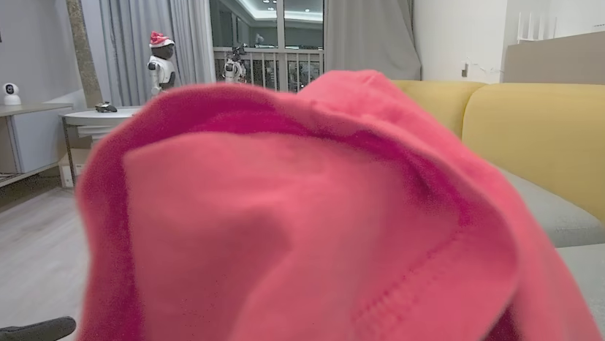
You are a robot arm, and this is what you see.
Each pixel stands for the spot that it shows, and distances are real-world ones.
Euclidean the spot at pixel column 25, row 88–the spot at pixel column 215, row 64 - 1.71 m
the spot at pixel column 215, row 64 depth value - 3.96 m
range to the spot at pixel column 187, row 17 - 3.70 m
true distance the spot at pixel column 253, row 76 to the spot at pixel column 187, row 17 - 0.84 m
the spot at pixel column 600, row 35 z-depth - 1.15 m
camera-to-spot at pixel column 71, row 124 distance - 2.28 m
